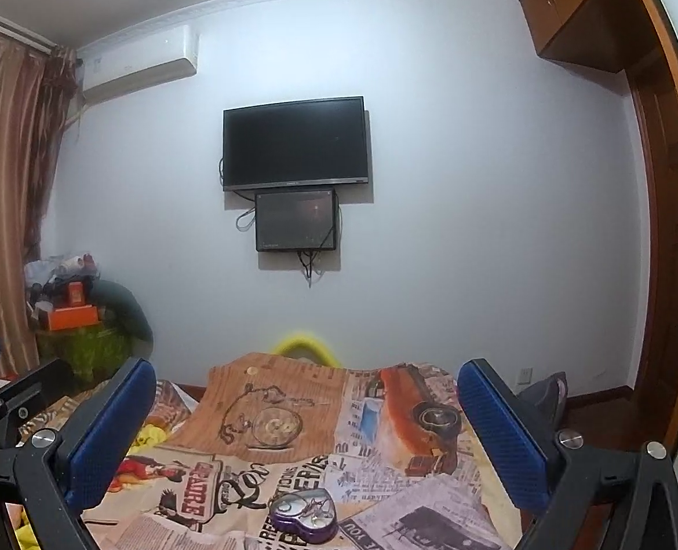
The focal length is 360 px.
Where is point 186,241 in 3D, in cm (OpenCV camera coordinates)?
(-81.3, -17.7, 179.4)

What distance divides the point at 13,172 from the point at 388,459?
2334 millimetres

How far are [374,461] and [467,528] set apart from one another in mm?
329

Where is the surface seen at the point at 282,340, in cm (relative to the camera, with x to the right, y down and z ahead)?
(-28.6, 33.8, 180.2)

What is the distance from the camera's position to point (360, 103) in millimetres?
1591

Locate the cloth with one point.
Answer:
(257,459)

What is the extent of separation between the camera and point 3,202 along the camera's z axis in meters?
1.296

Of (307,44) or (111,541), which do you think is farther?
(307,44)

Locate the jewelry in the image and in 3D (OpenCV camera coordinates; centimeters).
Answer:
(316, 509), at (-2.5, 35.6, 45.7)

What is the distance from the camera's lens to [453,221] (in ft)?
5.497

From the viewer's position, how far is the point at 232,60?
1683 millimetres

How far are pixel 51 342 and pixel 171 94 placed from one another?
5.155ft

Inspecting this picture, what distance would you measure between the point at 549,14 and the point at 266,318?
2.214m

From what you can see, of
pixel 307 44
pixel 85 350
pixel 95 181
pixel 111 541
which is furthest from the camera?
pixel 95 181

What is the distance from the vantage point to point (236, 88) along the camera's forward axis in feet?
5.572

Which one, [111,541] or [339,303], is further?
[339,303]

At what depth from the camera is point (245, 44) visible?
5.470 ft

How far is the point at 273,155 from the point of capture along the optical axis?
1645mm

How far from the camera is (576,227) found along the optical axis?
5.304 feet
